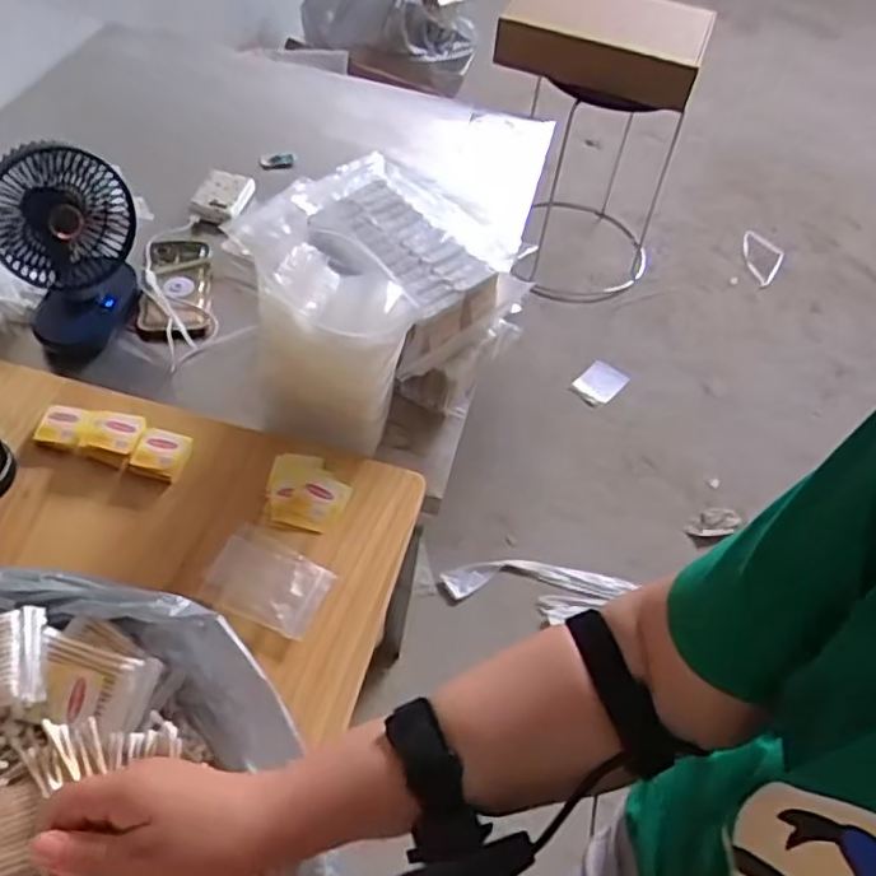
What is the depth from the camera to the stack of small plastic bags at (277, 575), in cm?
67.3
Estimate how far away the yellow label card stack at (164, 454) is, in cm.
73.7
